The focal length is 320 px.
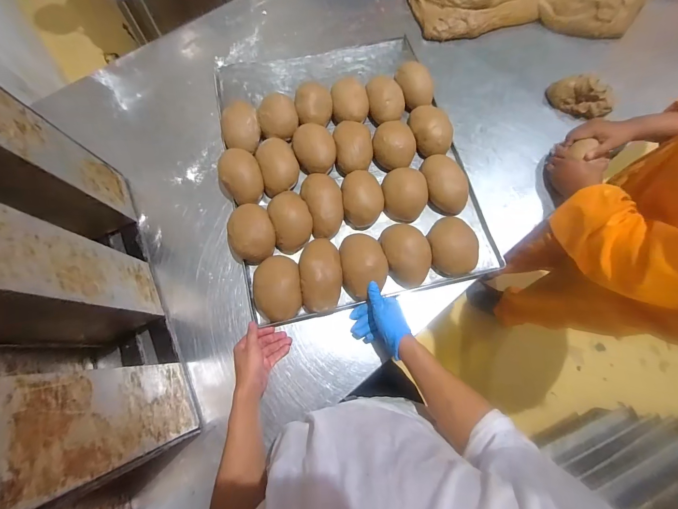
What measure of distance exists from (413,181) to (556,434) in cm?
141.2

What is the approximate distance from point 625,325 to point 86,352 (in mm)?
1154

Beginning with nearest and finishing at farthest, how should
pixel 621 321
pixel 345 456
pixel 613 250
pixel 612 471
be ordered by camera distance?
pixel 345 456, pixel 613 250, pixel 621 321, pixel 612 471

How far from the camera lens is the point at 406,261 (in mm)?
687

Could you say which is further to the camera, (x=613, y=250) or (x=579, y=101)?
(x=579, y=101)

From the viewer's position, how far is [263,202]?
76.2 centimetres

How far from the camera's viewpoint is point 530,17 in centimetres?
96.9

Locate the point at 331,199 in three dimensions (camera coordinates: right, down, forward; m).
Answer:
(-0.017, -0.122, 0.714)

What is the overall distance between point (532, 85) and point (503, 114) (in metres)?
0.145

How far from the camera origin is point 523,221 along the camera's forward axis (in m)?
0.758

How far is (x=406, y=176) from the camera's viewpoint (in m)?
0.733

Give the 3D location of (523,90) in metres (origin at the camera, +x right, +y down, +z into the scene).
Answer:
(0.504, -0.450, 0.887)

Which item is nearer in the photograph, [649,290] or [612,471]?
[649,290]

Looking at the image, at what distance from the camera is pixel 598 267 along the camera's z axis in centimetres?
63.6

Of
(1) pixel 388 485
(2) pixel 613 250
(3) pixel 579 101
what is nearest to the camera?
(1) pixel 388 485

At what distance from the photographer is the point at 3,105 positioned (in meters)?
0.488

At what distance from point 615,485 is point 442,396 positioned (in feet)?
2.952

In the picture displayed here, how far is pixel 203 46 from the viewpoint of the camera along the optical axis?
0.899 metres

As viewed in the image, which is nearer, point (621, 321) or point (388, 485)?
point (388, 485)

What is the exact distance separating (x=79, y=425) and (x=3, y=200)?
407 millimetres

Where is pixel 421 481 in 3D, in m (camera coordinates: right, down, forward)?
(0.068, 0.187, 0.267)

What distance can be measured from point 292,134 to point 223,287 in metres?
0.392

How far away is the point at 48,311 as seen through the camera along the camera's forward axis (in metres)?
0.581
